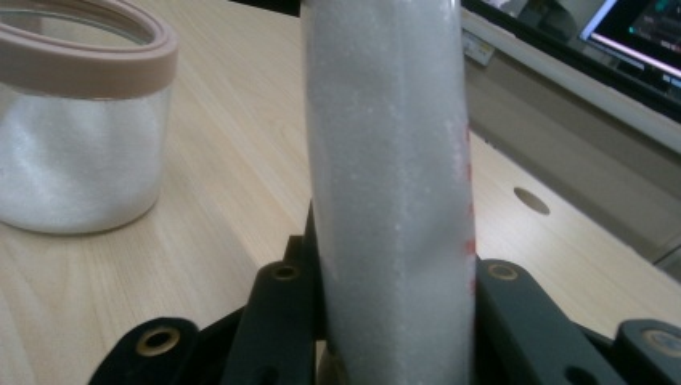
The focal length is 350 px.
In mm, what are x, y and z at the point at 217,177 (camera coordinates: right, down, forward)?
(-84, -10, 240)

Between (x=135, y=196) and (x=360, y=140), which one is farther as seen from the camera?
(x=135, y=196)

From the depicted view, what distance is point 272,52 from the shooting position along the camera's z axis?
47.4 cm

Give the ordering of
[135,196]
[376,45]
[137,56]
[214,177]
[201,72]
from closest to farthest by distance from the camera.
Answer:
[376,45]
[137,56]
[135,196]
[214,177]
[201,72]

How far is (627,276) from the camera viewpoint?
373 millimetres

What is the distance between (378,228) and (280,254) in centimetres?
15.7

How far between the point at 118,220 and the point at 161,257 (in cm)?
2.9

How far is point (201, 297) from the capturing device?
0.551 feet

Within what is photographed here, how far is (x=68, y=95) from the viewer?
121 millimetres

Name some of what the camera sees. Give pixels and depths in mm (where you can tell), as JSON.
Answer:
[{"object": "bag", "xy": [391, 161], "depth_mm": 60}, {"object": "monitor", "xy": [635, 31]}]

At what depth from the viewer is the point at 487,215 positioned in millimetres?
352

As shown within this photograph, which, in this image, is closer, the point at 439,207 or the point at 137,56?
the point at 439,207

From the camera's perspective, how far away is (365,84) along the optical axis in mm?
58

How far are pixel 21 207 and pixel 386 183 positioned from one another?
0.173 metres

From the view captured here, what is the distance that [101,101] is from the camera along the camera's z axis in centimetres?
13.0

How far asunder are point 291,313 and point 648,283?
0.475 meters

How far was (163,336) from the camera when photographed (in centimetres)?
6.2

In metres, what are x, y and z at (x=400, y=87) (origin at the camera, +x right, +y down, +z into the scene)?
(0.010, -0.017, 0.058)
